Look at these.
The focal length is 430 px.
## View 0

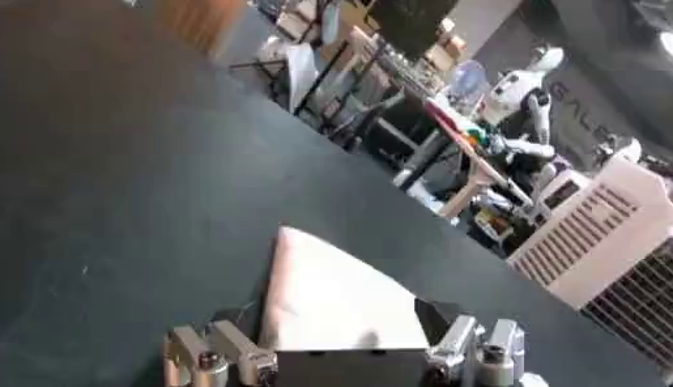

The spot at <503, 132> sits 320 centimetres from the camera.
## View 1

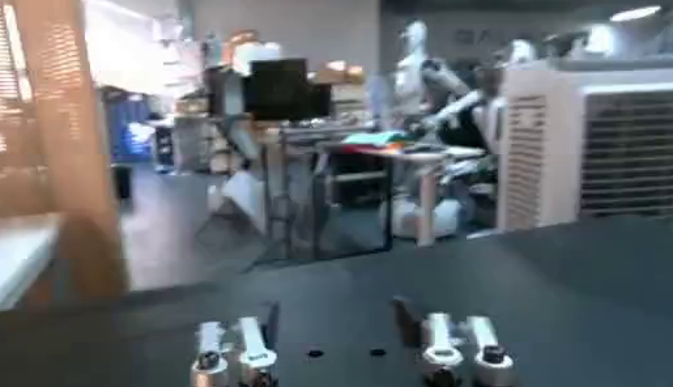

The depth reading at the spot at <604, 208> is 145 centimetres.
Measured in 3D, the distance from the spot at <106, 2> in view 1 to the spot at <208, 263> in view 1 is 541 centimetres.
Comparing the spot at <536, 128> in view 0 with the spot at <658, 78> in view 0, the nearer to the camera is the spot at <536, 128> in view 0.
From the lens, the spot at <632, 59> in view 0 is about 695 centimetres away.
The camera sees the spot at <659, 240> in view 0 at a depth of 135 centimetres.
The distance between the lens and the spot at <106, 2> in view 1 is 630 centimetres.
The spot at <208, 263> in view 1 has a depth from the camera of 287 centimetres.
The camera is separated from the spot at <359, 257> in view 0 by 39 centimetres.
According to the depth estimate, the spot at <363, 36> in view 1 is 724 centimetres from the camera.
